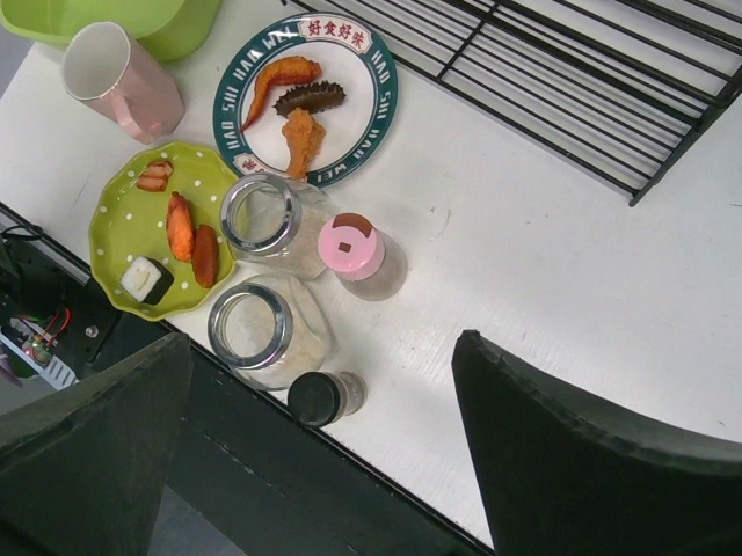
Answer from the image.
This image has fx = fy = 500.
Query: Which side of the pink handle do I put my fingers on to slide it closer to the gripper, left or right, in the camera view?
Result: left
Query: If someone looks at a mirrored copy of this photo, which side, right or left, should they search for the pink handle?
Result: right
Query: If the gripper ignored the item closer to the image's bottom edge, which of the jar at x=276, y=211 or the pink handle would it pick?
Result: the pink handle
